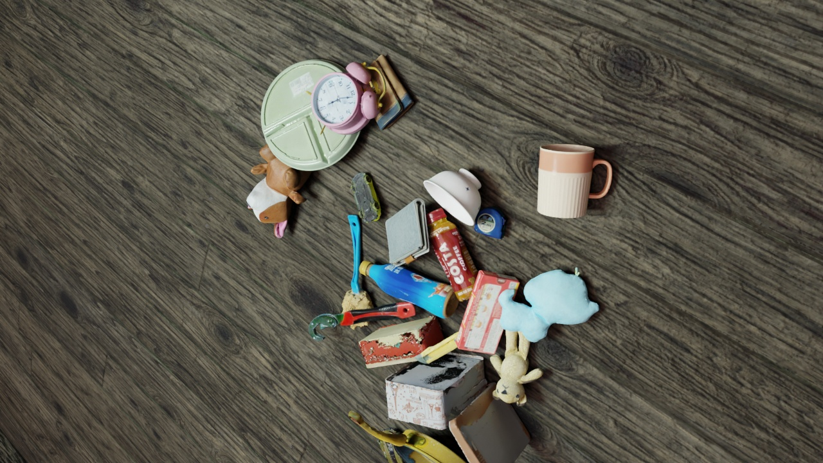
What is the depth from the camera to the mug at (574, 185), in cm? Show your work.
Edges: (538, 180), (612, 180)
Actual size across the view ~ 11.8 cm
Size in the image = 612 - 538 = 74 px
Focal length ~ 590 px
Depth = focal length * actual size / size in the image = 590 * 11.8 / 74 = 94.1 cm
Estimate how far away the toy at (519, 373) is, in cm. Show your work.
Edges: (519, 332), (519, 406)
Actual size across the view ~ 13.6 cm
Size in the image = 406 - 332 = 74 px
Depth = focal length * actual size / size in the image = 590 * 13.6 / 74 = 108.4 cm
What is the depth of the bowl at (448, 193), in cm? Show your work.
Edges: (425, 180), (473, 225)
Actual size across the view ~ 11.9 cm
Size in the image = sqrt((473 - 425)**2 + (225 - 180)**2) = 66 px
Depth = focal length * actual size / size in the image = 590 * 11.9 / 66 = 106.4 cm
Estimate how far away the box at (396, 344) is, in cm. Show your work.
Edges: (361, 353), (443, 333)
Actual size across the view ~ 17.1 cm
Size in the image = sqrt((443 - 361)**2 + (353 - 333)**2) = 84 px
Depth = focal length * actual size / size in the image = 590 * 17.1 / 84 = 120.1 cm
